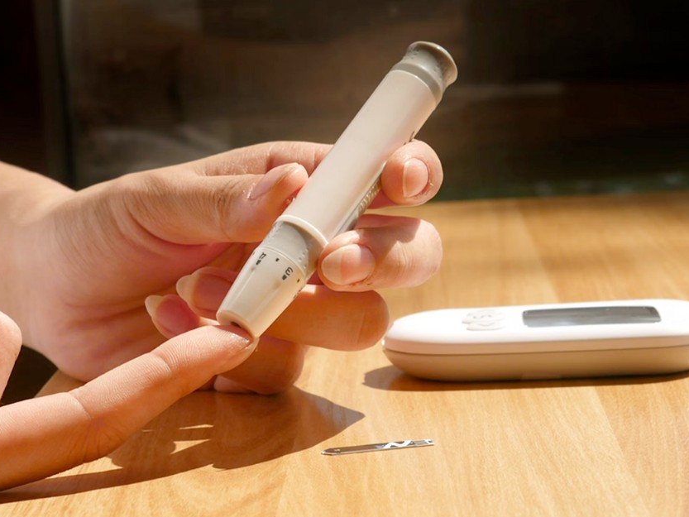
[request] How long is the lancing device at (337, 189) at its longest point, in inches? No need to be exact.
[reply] The object referred to as the lancing device at (337, 189) is roughly 4 inches long.
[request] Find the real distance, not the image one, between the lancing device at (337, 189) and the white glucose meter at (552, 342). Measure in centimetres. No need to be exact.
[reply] The segment joining the lancing device at (337, 189) and the white glucose meter at (552, 342) has a length of 8 centimetres.
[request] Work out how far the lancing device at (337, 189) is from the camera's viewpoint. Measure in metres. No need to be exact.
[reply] The range from the camera to the lancing device at (337, 189) is 0.42 metres.
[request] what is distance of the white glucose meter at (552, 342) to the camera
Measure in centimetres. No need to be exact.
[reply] Looking through the camera, the white glucose meter at (552, 342) is about 45 centimetres away.
